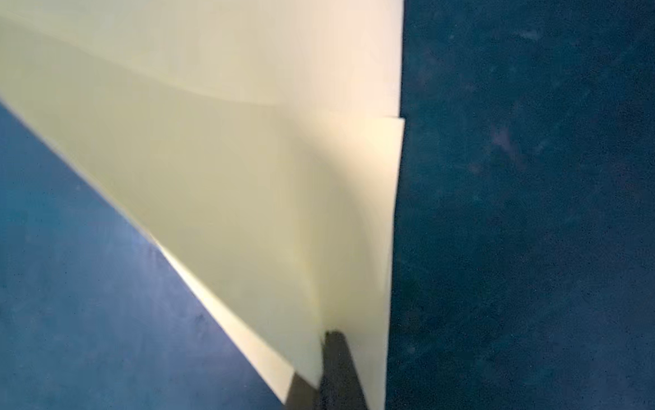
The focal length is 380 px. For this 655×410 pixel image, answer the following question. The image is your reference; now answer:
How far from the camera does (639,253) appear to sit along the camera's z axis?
9.2 centimetres

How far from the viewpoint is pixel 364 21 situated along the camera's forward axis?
0.083 meters

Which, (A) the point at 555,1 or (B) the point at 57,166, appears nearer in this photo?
(A) the point at 555,1

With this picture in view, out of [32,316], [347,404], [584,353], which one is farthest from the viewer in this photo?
[32,316]

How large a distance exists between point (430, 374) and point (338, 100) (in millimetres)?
70

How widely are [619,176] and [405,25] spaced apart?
5.9 centimetres

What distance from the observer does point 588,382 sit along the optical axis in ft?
0.328

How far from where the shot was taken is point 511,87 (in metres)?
0.087

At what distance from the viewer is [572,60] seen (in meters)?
0.085

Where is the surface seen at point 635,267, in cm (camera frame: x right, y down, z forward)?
(7.1, 1.3, 9.3)

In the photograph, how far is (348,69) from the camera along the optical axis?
0.086m

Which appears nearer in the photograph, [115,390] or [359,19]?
[359,19]

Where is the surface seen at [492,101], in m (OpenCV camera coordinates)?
(0.039, -0.024, 0.089)

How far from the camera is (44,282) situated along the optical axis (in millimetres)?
116

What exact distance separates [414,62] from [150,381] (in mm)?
113

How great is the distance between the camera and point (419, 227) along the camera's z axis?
9.7 cm

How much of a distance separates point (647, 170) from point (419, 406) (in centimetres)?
7.6

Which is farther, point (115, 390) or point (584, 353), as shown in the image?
point (115, 390)

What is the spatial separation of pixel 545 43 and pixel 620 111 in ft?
0.072

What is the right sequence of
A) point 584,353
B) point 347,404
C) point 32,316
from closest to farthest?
1. point 347,404
2. point 584,353
3. point 32,316

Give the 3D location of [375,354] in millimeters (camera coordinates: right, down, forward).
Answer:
(12, 35, 105)

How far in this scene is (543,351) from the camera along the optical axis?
0.327ft

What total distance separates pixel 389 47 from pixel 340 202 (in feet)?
0.120
